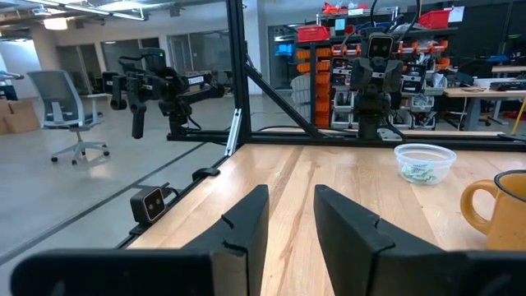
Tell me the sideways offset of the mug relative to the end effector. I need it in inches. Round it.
Right 10 inches

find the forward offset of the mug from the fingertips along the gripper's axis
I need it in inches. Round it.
Roughly 6 inches

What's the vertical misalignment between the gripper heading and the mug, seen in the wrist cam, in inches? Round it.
Down 5 inches

